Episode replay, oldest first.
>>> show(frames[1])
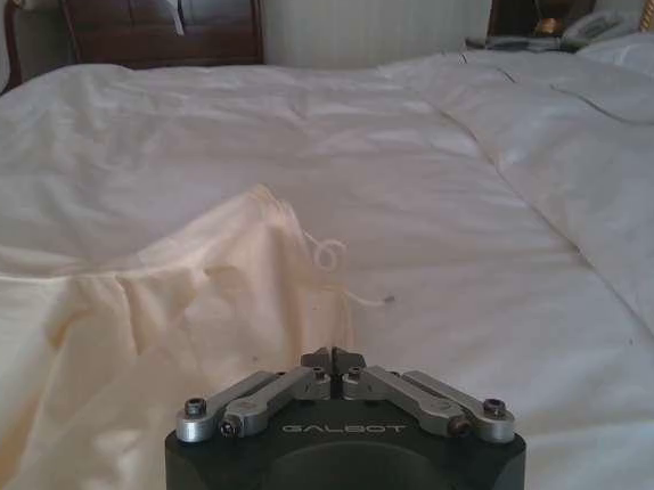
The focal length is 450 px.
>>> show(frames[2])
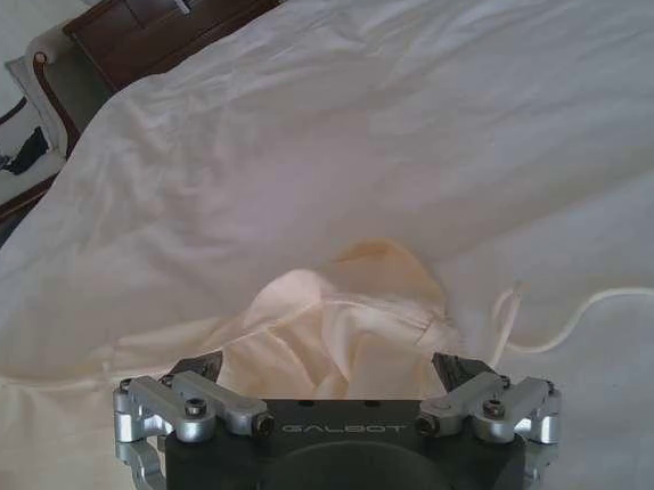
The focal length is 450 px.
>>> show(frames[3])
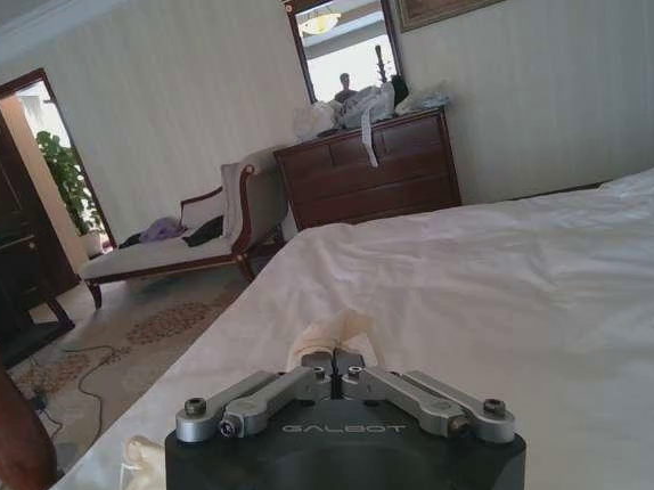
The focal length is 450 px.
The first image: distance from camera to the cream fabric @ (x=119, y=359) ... 30.0 cm
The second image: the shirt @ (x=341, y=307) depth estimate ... 28.2 cm
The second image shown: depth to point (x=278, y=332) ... 31.6 cm
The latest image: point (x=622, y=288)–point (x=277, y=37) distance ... 319.7 cm
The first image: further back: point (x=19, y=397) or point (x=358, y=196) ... Point (x=358, y=196)
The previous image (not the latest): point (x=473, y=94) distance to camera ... 44.9 cm
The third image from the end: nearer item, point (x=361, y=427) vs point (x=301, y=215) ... Point (x=361, y=427)
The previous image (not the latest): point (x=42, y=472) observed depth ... 30.4 cm
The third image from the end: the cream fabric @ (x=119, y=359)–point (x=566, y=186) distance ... 46.1 cm
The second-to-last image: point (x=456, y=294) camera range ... 28.6 cm
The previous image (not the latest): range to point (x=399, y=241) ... 35.6 cm
